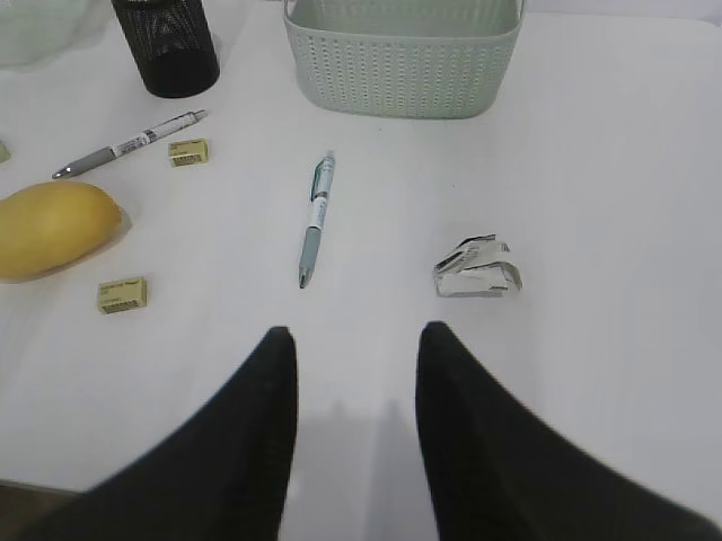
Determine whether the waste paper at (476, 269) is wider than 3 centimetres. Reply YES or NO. YES
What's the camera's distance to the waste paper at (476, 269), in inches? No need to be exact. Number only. 16
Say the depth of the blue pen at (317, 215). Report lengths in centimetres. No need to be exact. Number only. 44
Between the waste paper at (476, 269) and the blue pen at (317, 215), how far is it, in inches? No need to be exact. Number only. 5
